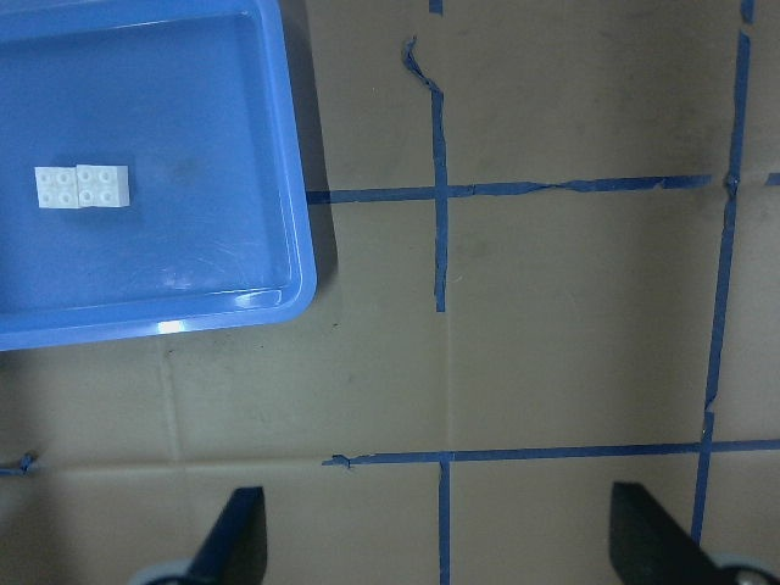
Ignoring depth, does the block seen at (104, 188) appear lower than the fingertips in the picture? no
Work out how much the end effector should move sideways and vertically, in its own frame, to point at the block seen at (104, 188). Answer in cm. 24.1 cm to the left, then 11.4 cm up
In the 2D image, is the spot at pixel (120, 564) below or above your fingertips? below
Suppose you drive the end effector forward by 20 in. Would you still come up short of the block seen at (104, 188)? no
